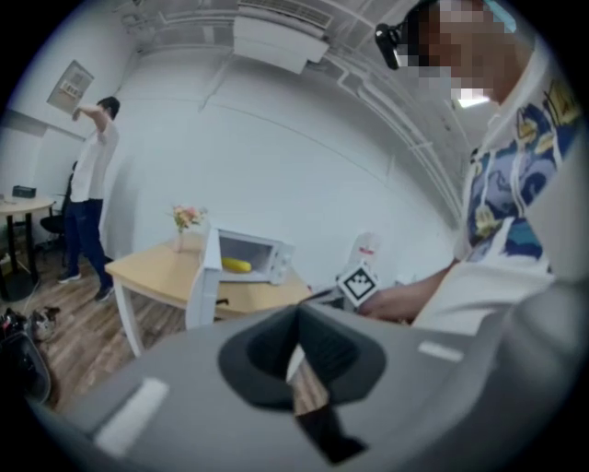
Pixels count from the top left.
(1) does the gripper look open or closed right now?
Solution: can't tell for sure from this view
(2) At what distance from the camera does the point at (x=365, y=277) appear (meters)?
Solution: roughly 0.26 m
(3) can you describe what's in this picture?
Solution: a fisheye view past a grey gripper shows a room with a wooden-topped table holding an open white microwave with something yellow inside and a vase of flowers, with one person close by on the right and another standing at the back left.
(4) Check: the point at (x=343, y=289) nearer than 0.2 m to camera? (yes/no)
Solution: no
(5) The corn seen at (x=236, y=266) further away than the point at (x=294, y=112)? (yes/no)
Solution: no
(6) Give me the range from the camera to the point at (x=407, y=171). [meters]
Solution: roughly 2.06 m
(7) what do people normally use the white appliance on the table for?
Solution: heating up food
